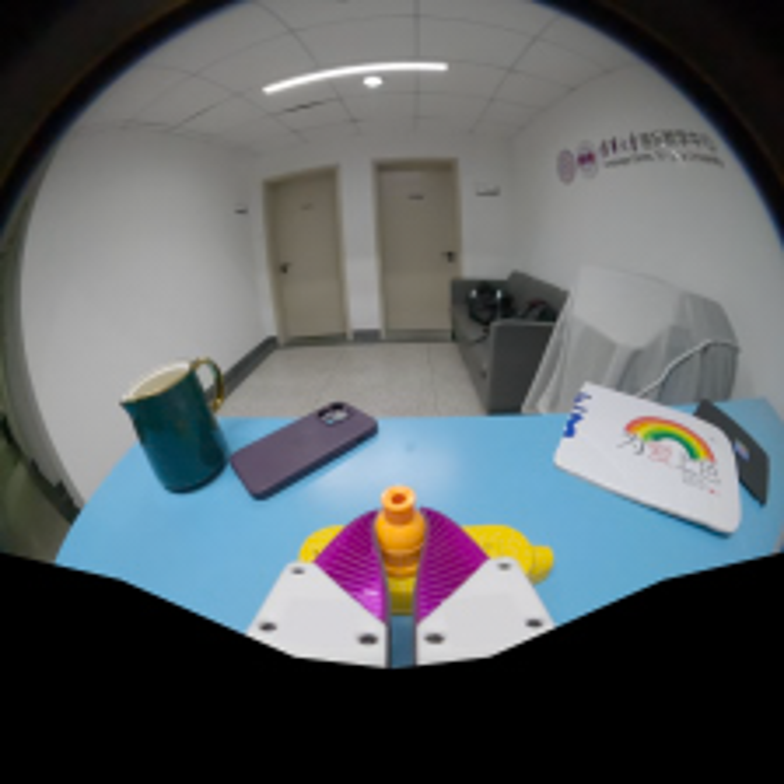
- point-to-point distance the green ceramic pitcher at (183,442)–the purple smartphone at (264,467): 86 mm
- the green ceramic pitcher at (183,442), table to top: 115 mm
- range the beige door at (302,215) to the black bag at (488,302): 2277 mm
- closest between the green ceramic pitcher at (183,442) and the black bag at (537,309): the green ceramic pitcher
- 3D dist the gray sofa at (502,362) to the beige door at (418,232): 2153 mm
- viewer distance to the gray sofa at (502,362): 1562 mm
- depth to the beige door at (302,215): 2952 mm
